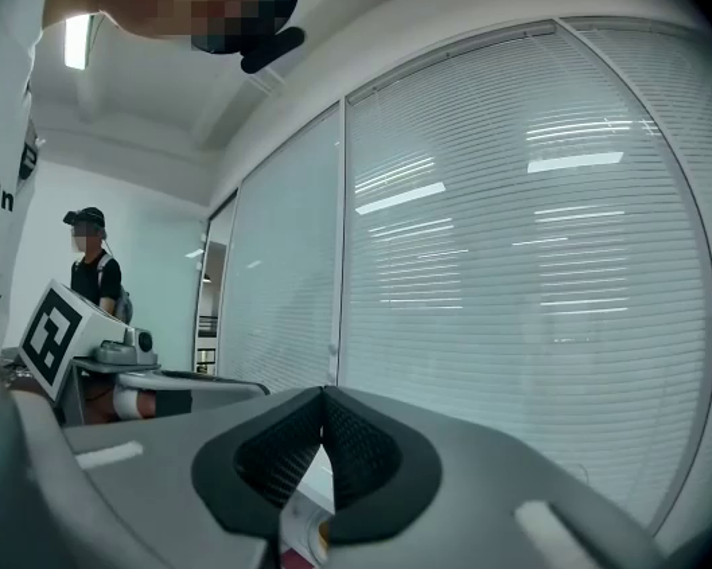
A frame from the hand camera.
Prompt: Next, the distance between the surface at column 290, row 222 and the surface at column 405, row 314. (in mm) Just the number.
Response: 760

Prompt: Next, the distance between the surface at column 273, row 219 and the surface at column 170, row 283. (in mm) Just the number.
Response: 1758

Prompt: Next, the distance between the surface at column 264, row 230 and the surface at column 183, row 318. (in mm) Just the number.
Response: 1730

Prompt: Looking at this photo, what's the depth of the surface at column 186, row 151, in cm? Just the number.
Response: 188.8

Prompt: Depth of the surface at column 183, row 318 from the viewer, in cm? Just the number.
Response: 183.4

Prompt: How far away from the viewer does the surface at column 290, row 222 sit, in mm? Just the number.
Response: 1001

